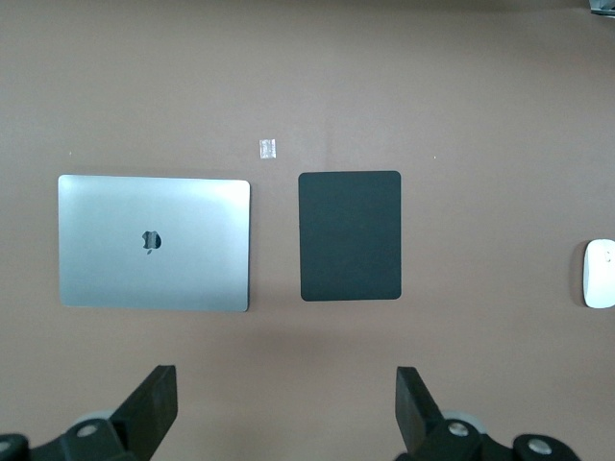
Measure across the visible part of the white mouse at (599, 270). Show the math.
True size ≈ 11.1 cm
Edges: (599, 239), (599, 307)
Size in the image = 307 - 239 = 68 px
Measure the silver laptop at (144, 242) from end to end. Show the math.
True size ≈ 30.1 cm
Edges: (60, 240), (248, 246)
Size in the image = sqrt((248 - 60)^2 + (246 - 240)^2) = 188 px
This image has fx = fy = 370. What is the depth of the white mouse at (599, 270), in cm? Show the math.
Depth = focal length * true size / size in the image = 370 * 11.1 / 68 = 60.4 cm
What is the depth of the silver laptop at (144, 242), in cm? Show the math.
Depth = focal length * true size / size in the image = 370 * 30.1 / 188 = 59.2 cm
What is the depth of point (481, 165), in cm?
58.8
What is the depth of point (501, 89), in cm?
57.9
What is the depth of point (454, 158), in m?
0.59
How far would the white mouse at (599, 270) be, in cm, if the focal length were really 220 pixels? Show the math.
Depth = focal length * true size / size in the image = 220 * 11.1 / 68 = 35.9 cm
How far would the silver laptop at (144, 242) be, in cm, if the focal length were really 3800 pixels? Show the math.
Depth = focal length * true size / size in the image = 3800 * 30.1 / 188 = 608.4 cm
